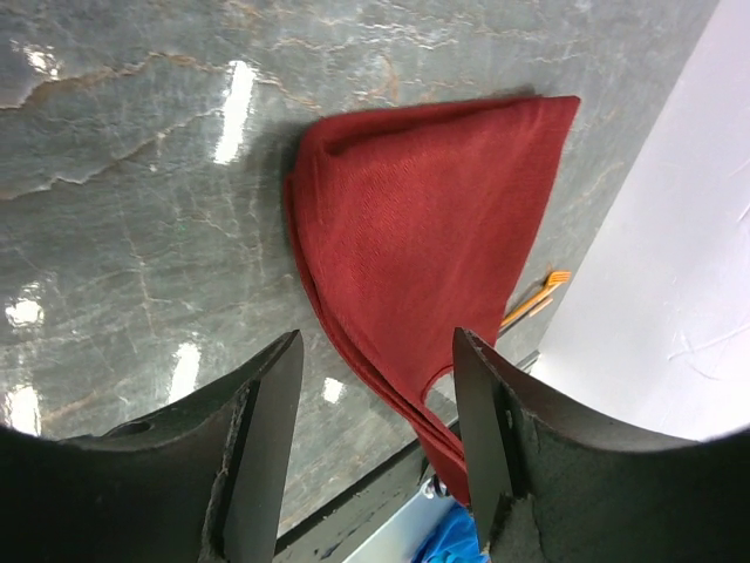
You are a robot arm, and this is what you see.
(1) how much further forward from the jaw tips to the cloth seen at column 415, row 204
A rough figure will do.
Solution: 10cm
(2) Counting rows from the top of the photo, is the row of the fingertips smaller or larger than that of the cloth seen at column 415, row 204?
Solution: larger
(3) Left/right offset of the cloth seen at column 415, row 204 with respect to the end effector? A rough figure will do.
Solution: 2cm right
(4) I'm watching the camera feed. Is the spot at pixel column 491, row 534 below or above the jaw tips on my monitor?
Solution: below
